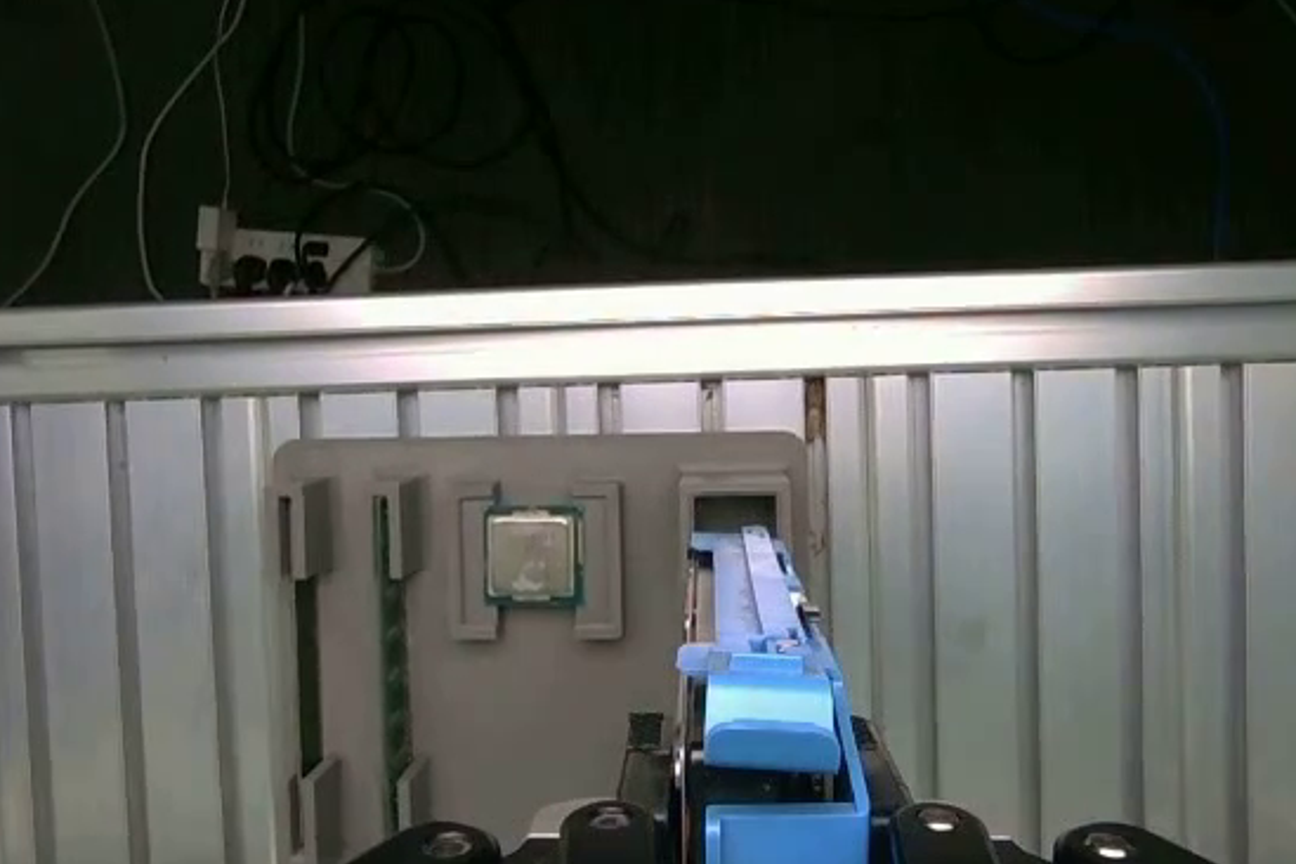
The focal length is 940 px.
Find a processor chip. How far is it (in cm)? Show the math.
Location: (529, 541)
Opposite edges: (532, 508), (532, 603)
Size in the image = 603 - 508 = 95 px
Actual size: about 3.5 cm
Distance from the camera = focal length * actual size / size in the image = 940 * 3.5 / 95 = 34.6 cm
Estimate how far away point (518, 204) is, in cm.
119.6
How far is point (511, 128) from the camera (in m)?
1.193
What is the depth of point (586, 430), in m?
0.362
